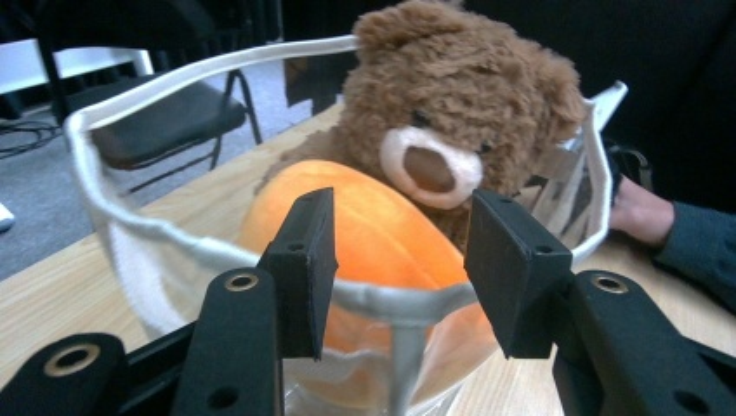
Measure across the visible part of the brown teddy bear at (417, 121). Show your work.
Physical span: about 13.5 cm
Edge pixels: (347, 79), (523, 184)
Span in the image = sqrt((523 - 347)^2 + (184 - 79)^2) = 205 px
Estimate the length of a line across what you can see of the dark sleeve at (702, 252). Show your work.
Physical span: about 7.8 cm
Edge pixels: (695, 282), (713, 209)
Span in the image = sqrt((713 - 695)^2 + (282 - 209)^2) = 75 px
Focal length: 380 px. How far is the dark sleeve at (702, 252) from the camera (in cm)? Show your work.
Depth = focal length * physical span / span in the image = 380 * 7.8 / 75 = 39.5 cm
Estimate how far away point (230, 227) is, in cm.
42.2
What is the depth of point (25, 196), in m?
1.306
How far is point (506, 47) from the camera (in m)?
0.218
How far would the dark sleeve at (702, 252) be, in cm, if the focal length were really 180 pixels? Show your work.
Depth = focal length * physical span / span in the image = 180 * 7.8 / 75 = 18.7 cm
